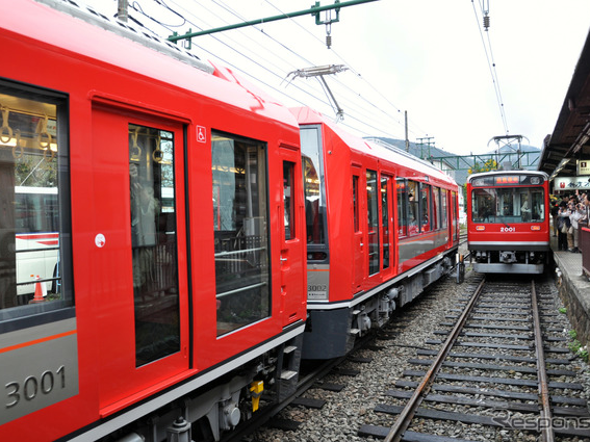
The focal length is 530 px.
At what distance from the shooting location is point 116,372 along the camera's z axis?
2.79m

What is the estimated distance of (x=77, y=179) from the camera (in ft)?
8.46

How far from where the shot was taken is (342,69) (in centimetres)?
1126

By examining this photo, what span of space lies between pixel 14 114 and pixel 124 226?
2.61 ft

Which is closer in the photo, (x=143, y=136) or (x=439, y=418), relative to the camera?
(x=143, y=136)

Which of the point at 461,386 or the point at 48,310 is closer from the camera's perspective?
the point at 48,310

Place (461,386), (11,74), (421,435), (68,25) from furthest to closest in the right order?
1. (461,386)
2. (421,435)
3. (68,25)
4. (11,74)

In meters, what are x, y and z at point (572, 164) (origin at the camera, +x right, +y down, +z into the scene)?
(10.98, -2.22, 20.93)

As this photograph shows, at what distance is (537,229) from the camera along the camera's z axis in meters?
14.7

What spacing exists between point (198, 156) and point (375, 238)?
462 centimetres

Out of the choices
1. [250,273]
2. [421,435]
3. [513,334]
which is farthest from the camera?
[513,334]

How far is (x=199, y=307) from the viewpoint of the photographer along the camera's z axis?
11.3ft

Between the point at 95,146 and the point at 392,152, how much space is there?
7716 mm

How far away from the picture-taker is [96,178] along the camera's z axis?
2711 mm

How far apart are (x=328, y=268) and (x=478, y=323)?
16.5 feet

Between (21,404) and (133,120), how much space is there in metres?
1.59

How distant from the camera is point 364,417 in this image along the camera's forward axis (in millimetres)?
5515

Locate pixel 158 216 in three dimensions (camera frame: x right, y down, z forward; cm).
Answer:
(-83, -3, 319)

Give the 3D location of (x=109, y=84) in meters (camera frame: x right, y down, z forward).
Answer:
(-0.99, -0.73, 2.81)

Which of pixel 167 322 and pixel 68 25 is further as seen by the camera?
pixel 167 322

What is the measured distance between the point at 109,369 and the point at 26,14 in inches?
71.2

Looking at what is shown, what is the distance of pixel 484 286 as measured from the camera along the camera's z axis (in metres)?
14.7

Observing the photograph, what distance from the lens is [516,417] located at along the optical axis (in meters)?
5.49
